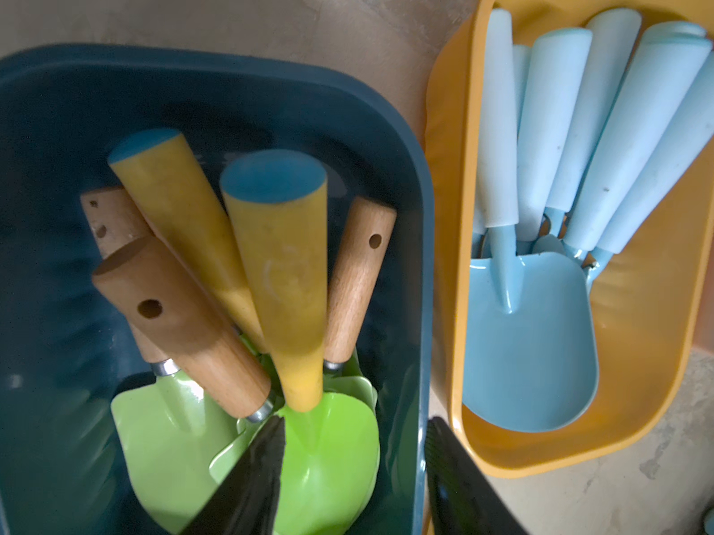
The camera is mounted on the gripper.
**From the camera's view, compared with the yellow tray at (x=646, y=295), is the dark blue storage box at (x=39, y=344) right or left?**
left

**To bring the handle at (x=141, y=278) into line with the stationary gripper, toward which side of the picture should it be moved?**
right

**When the handle at (x=141, y=278) is the comparison point, does the yellow tray at (x=646, y=295) sit closer to the camera or farther from it?**
farther

**Is the yellow tray at (x=646, y=295) supposed to come closer to the camera or go farther from the camera to get to the dark blue storage box at (x=39, y=344)?**
closer

**Which vertical direction in the image leads the gripper away from the handle at (x=141, y=278)?**
down

